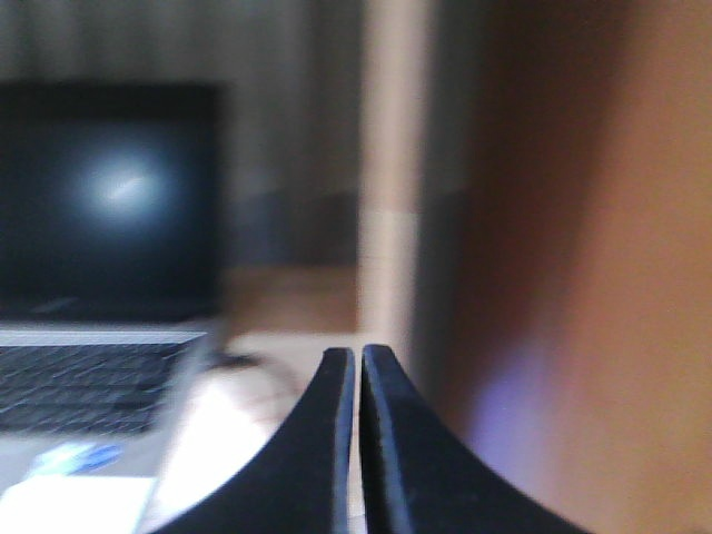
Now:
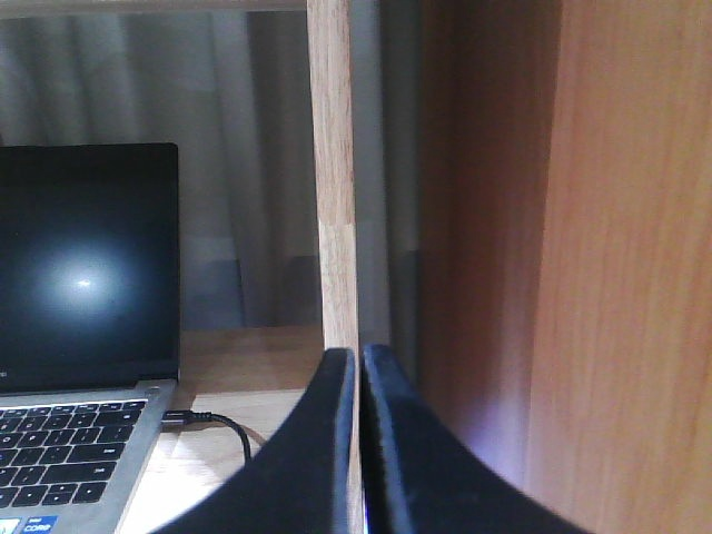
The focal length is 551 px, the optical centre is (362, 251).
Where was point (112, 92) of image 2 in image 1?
[149, 16]
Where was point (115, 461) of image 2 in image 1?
[156, 401]
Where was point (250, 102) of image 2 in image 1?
[292, 30]
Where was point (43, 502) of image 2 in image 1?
[92, 436]
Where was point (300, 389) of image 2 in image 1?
[336, 337]
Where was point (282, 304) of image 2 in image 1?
[319, 243]
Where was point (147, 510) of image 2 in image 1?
[187, 452]
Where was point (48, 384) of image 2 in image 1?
[93, 317]
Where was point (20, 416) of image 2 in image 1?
[66, 353]
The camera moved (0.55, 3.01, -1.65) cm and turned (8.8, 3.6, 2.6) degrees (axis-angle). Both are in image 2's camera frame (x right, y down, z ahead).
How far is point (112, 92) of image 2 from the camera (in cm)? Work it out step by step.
In image 1: (149, 16)
Lens distortion: small
With the camera's turn undone = (149, 16) rotated by (-8.8, -3.6, -2.6) degrees = (112, 116)
Shift in y = 116 - 92 = 24 px
Pixels from centre = 116 - 251 = -135 px
Depth = (focal length * move down - pixels from centre * move ahead) / shift = (551 * 3.01 - (-135) * (-1.65)) / 24 = (1658.51 - 222.75) / 24 = 1435.76 / 24 = 59.8 cm
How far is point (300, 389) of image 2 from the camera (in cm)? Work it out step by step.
In image 1: (336, 337)
Lens distortion: small
With the camera's turn undone = (336, 337) rotated by (-8.8, -3.6, -2.6) degrees = (306, 429)
Shift in y = 429 - 389 = 40 px
Pixels from centre = 429 - 251 = 178 px
Depth = (focal length * move down - pixels from centre * move ahead) / shift = (551 * 3.01 - 178 * (-1.65)) / 40 = (1658.51 - (-293.7)) / 40 = 1952.21 / 40 = 48.8 cm
